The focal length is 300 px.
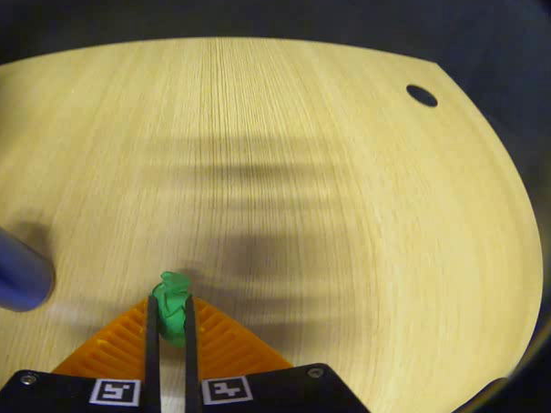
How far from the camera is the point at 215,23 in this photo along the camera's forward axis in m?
0.324

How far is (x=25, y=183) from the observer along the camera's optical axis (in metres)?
0.181

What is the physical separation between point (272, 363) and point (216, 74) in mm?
313

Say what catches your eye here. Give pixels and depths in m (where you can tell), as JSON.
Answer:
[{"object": "small green crumpled paper", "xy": [174, 289]}, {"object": "light wooden table", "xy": [304, 164], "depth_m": 0.248}]

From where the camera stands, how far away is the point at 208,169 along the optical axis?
22.7 centimetres

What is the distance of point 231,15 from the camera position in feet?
1.048

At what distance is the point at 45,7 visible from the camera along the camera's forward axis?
0.590 feet

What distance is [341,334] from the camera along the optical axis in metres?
0.189

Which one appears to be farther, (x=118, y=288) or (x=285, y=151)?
(x=285, y=151)

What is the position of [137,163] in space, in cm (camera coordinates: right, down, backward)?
(-11.1, -4.0, -21.6)

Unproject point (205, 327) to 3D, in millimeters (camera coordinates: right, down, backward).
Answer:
(-26, 61, -117)

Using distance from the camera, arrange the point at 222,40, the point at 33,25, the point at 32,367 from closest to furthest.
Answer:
the point at 32,367, the point at 33,25, the point at 222,40

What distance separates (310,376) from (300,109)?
0.265m

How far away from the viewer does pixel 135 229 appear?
19.0 centimetres

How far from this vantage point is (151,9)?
26.1cm

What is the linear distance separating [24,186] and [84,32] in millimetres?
246

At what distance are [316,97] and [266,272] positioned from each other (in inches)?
8.48

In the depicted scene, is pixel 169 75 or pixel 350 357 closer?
pixel 350 357
